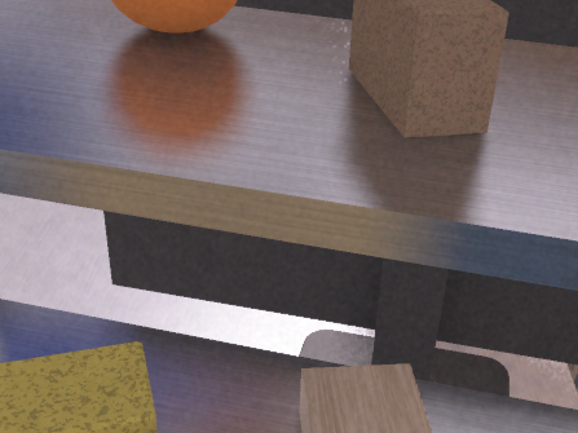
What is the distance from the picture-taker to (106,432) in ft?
1.237

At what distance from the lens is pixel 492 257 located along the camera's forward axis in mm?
199

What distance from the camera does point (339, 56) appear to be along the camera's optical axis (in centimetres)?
30.8

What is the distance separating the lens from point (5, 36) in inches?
12.27

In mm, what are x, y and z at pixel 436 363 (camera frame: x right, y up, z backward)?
(156, -156, -780)

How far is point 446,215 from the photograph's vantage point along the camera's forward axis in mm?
199

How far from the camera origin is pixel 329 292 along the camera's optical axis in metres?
0.693

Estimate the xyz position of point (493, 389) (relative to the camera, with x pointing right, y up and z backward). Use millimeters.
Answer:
(208, -176, -748)

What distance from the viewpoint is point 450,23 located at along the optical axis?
8.76 inches

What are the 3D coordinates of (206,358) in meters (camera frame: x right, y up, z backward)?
(-0.050, -0.087, -0.460)

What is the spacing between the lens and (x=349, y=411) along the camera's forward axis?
0.377 metres

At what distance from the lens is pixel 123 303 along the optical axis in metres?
0.874
